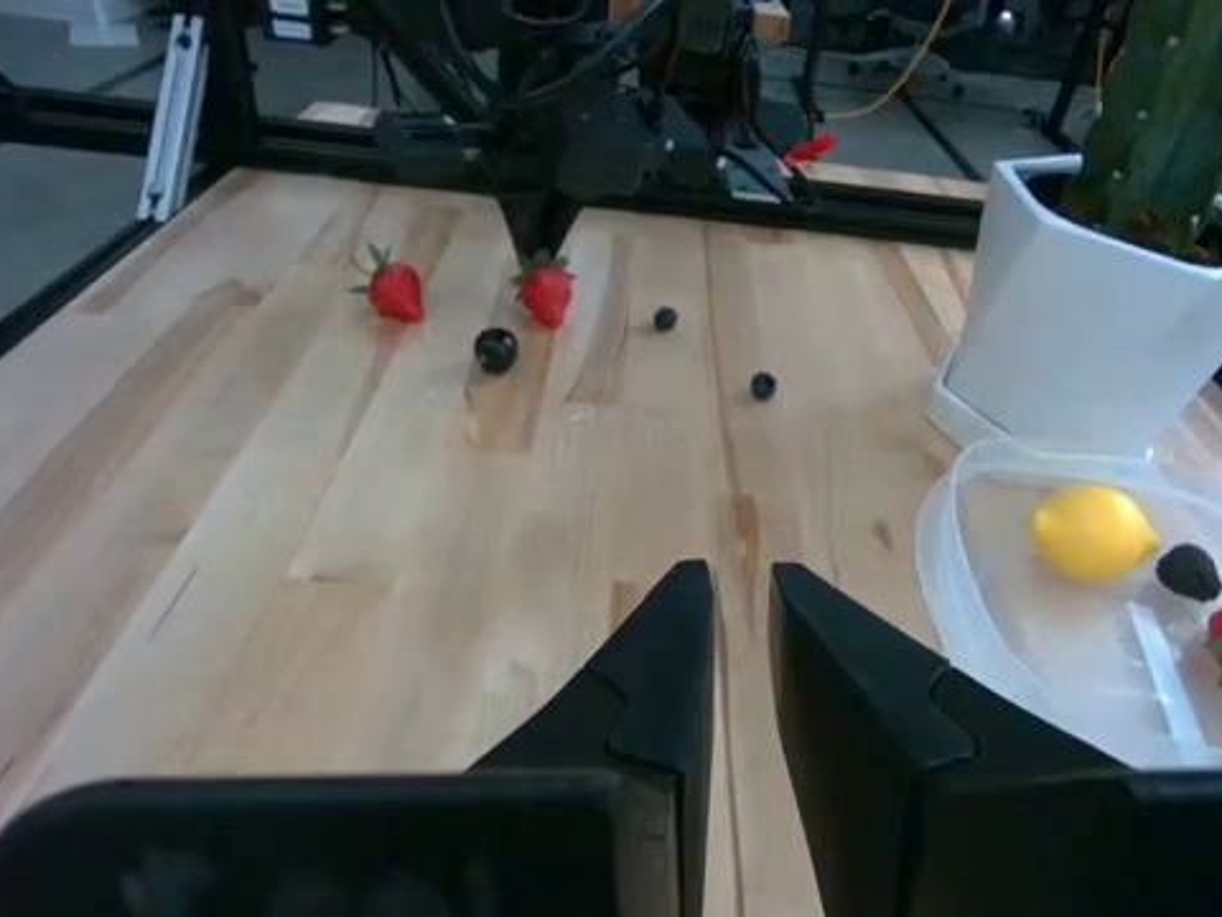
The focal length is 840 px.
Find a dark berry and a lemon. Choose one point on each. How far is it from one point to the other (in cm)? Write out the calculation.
Dark berry: at (1185, 571), depth ≈ 37.4 cm
Lemon: at (1095, 536), depth ≈ 36.5 cm
Gap across the image ≈ 4.8 cm
Depth gap = 37.4 - 36.5 = 0.9 cm
Distance = √(gap across the image² + depth gap²) = √(4.8² + 0.9²) = 4.9 cm
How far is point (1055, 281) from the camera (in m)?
0.382
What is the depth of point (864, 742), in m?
0.073
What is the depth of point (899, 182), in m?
0.776
